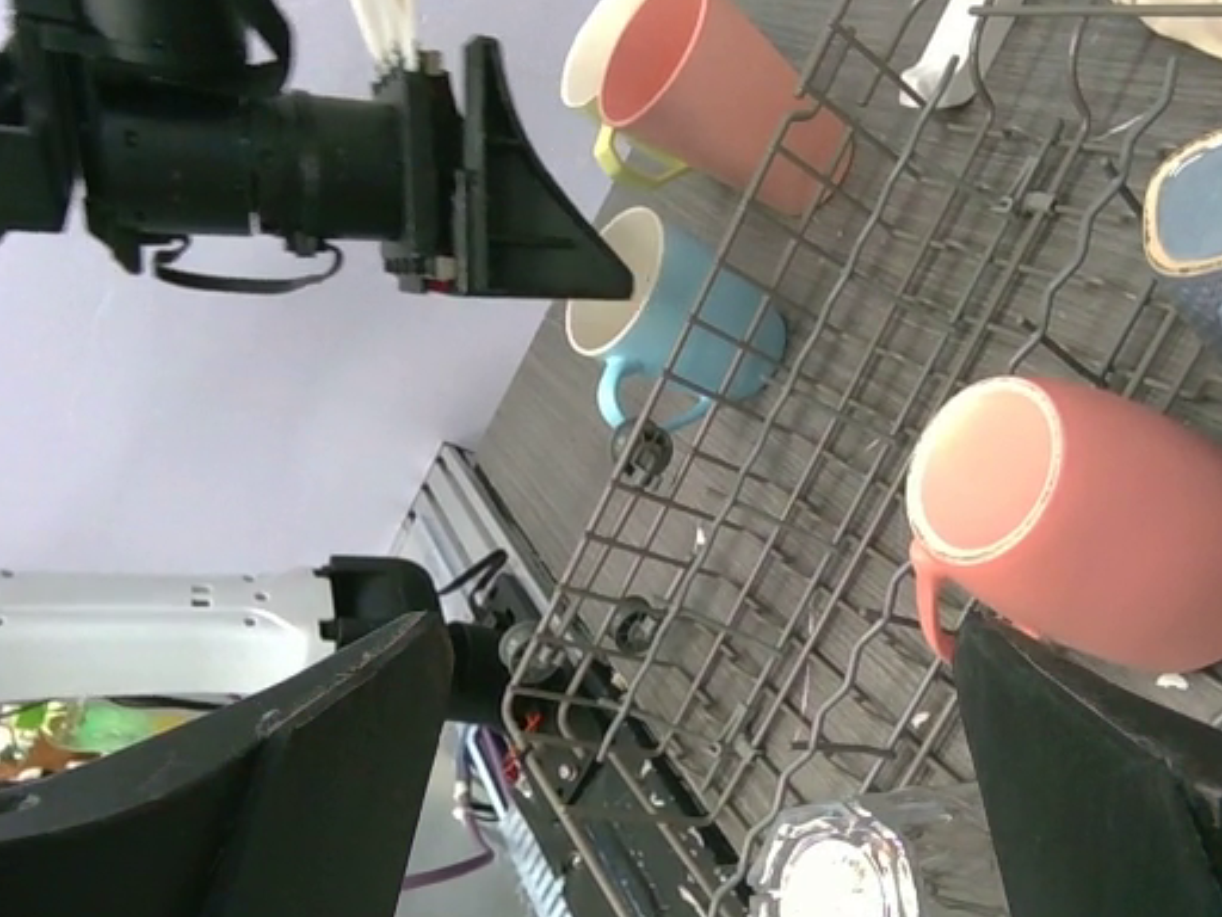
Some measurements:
Prompt: If this photo were turned upside down, which would then appear lower in it: the pink mug at 695,87 or the salmon-pink mug at 1089,517? Return JSON.
Response: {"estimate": "the pink mug"}

Prompt: Were the photo printed and hung upside down on a wall, which of the salmon-pink mug at 1089,517 or the pale yellow mug at 578,70 would be seen nearer the ceiling? Return JSON.
Response: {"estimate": "the salmon-pink mug"}

Prompt: Seen from behind a backlit sign showing this photo, does the salmon-pink mug at 1089,517 appear to the right or left of the pink mug at 695,87? Return JSON.
Response: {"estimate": "left"}

Prompt: Shifting the light blue ceramic mug at 626,333 which way, left or right in the camera view, would widen the horizontal gap between it and the salmon-pink mug at 1089,517? Return JSON.
Response: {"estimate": "left"}

Prompt: Would the lens need a longer focus distance for the pale yellow mug at 578,70 than for the salmon-pink mug at 1089,517? Return JSON.
Response: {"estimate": "yes"}

